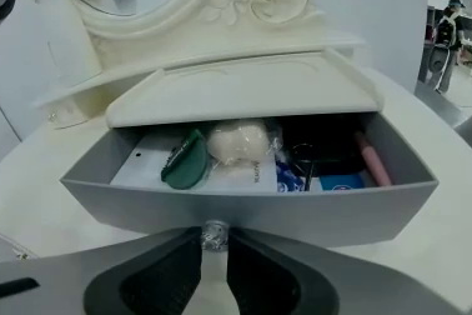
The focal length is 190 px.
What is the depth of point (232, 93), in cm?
16.8
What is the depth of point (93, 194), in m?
0.120
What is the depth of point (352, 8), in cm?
27.9
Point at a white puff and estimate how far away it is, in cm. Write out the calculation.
Position in the image: (239, 144)
Opposite edges: (207, 145), (268, 141)
Size in the image = √((268 - 207)² + (145 - 141)²) = 61 px
Real size ≈ 4.8 cm
Depth = focal length × real size / size in the image = 190 × 4.8 / 61 = 15.0 cm
